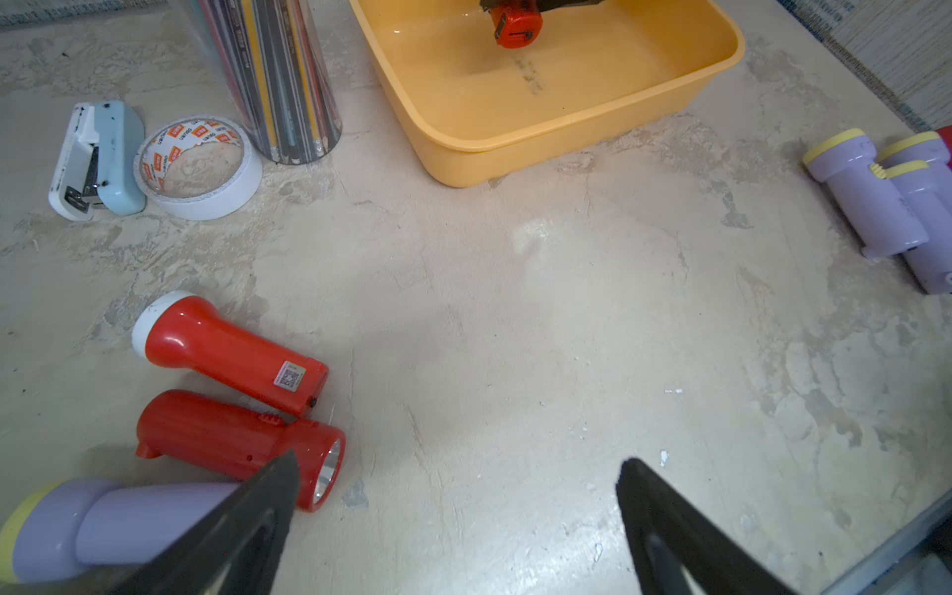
If the image were cropped to keep only x >= width / 2, would the red flashlight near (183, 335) be cut out?

yes

If you crop this photo from the bottom edge upward, is the stapler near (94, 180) the last of the two to be cut away, compared with the red flashlight?

yes

If y counts upward from the bottom of the image, does min(y of the stapler, y of the red flashlight) equal the y of the stapler?

no

If someone wants the gripper to touch the red flashlight, which way, right or left, should they move it in the camera's view?

left

